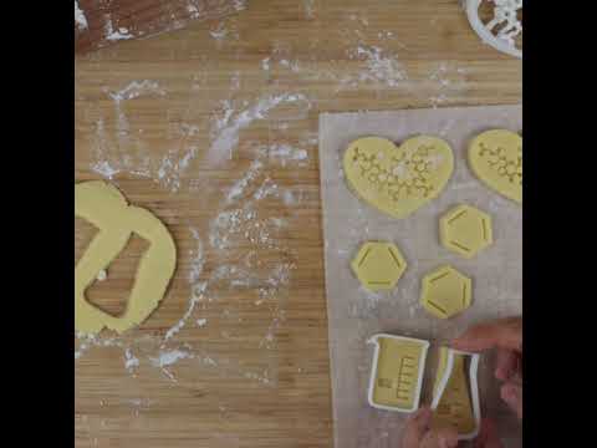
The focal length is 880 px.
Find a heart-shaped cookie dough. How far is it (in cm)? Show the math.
Position in the image: (398, 172)
Edges: (346, 173), (453, 168)
Span in pixels = √((453 - 346)² + (173 - 168)²) = 107 px
Actual span ≈ 9.0 cm
Distance = focal length × actual span / span in pixels = 880 × 9.0 / 107 = 74.0 cm
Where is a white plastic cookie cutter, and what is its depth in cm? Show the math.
Position in the image: (470, 387)
Edges: (452, 349), (470, 438)
Span in pixels = √((470 - 452)² + (438 - 349)²) = 91 px
Actual span ≈ 7.6 cm
Distance = focal length × actual span / span in pixels = 880 × 7.6 / 91 = 73.5 cm
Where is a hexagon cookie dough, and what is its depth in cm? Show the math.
Position in the image: (465, 230)
Edges: (439, 225), (493, 237)
Span in pixels = √((493 - 439)² + (237 - 225)²) = 55 px
Actual span ≈ 4.6 cm
Distance = focal length × actual span / span in pixels = 880 × 4.6 / 55 = 73.6 cm
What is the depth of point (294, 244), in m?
0.74
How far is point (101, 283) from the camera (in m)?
0.75
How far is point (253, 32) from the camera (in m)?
0.74
